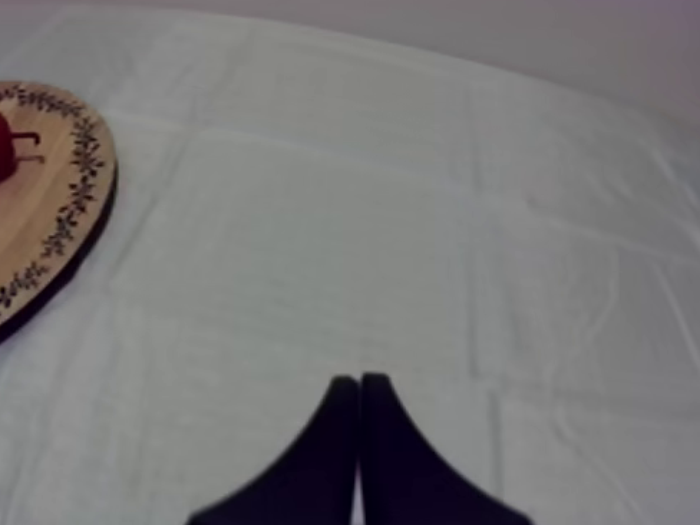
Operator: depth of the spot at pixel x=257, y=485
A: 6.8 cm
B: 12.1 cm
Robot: A
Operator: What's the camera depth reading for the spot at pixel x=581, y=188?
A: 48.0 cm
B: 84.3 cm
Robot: A
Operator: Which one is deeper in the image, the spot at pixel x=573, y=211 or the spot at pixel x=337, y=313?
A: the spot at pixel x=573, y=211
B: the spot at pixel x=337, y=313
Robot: A
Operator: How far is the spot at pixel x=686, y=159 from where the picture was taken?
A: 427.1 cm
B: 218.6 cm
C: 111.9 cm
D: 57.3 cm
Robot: D
